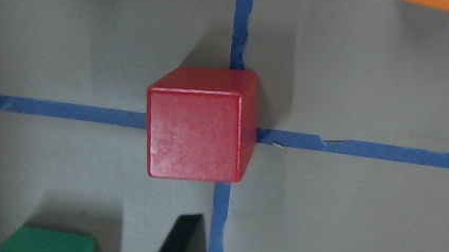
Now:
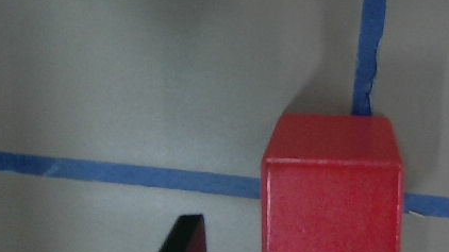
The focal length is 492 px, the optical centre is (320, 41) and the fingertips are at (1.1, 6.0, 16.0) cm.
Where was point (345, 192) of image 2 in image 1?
[205, 112]
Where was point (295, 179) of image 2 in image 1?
[170, 102]
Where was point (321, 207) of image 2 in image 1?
[188, 123]
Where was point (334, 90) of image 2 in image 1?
[217, 51]
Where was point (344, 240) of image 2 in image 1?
[204, 147]
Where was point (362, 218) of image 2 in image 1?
[216, 131]
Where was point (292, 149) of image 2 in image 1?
[171, 83]
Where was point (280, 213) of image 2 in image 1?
[159, 126]
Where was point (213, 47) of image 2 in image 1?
[128, 16]
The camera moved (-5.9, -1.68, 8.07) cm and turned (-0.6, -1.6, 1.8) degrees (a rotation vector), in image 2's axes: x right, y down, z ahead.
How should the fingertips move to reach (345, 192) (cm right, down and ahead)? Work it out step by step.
In image 1: (205, 112)
Lens distortion: small
Without the rotation = (205, 112) rotated by (0.6, 1.6, -1.8) degrees = (222, 110)
Parallax in x = 222 − 345 = -123 px
Pixels from centre = 222 − 320 = -98 px
Depth = (focal length × move right − pixels from centre × move ahead) / parallax = (492 × (-5.9) − (-98) × 8.07) / (-123) = (-2902.8 − (-790.86)) / (-123) = -2111.94 / (-123) = 17.2 cm
Right of the camera = (x − centre x) × depth / focal length = (345 − 320) × 17.2 / 492 = 0.9 cm
Down from the camera = (y − centre y) × depth / focal length = (192 − 41) × 17.2 / 492 = 5.3 cm
Offset = (right, down, depth) − fingertips = (0.9, 5.3, 17.2) − (1.1, 6.0, 16.0) = (-0.2, -0.7, 1.2) cm
Between the fingers? maybe
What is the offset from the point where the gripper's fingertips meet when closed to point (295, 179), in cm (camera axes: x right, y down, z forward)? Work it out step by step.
In image 1: (170, 102)
Lens distortion: small
Without the rotation = (170, 102) rotated by (0.6, 1.6, -1.8) degrees = (187, 101)
Parallax in x = 187 − 295 = -108 px
Pixels from centre = 187 − 320 = -133 px
Depth = (focal length × move right − pixels from centre × move ahead) / parallax = (492 × (-5.9) − (-133) × 8.07) / (-108) = (-2902.8 − (-1073.31)) / (-108) = -1829.49 / (-108) = 16.9 cm
Right of the camera = (x − centre x) × depth / focal length = (295 − 320) × 16.9 / 492 = -0.9 cm
Down from the camera = (y − centre y) × depth / focal length = (179 − 41) × 16.9 / 492 = 4.7 cm
Offset = (right, down, depth) − fingertips = (-0.9, 4.7, 16.9) − (1.1, 6.0, 16.0) = (-2.0, -1.3, 0.9) cm
Between the fingers? maybe
